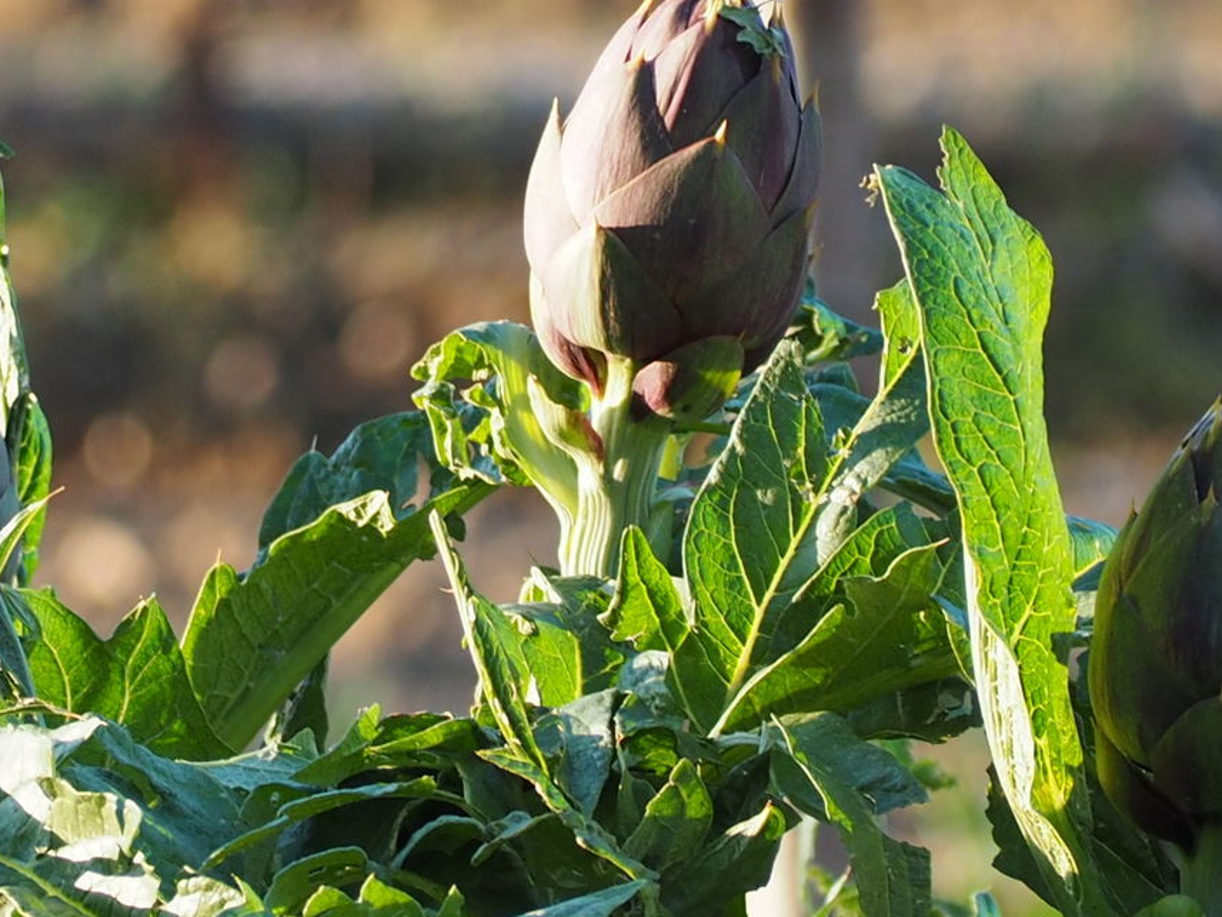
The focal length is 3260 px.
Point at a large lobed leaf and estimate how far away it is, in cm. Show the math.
Pixel: (1001, 487)
Edges: (951, 130), (1067, 910)
Apparent size = √((1067 − 951)² + (910 − 130)²) = 789 px
Real size ≈ 18.6 cm
Distance from the camera = focal length × real size / apparent size = 3260 × 18.6 / 789 = 76.9 cm
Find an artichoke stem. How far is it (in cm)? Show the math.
Pixel: (613, 480)
Edges: (590, 577), (633, 370)
Apparent size = √((633 − 590)² + (577 − 370)²) = 211 px
Real size ≈ 5.9 cm
Distance from the camera = focal length × real size / apparent size = 3260 × 5.9 / 211 = 91.2 cm
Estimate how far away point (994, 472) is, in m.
0.768
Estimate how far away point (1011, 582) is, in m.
0.769
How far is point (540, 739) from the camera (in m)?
0.796
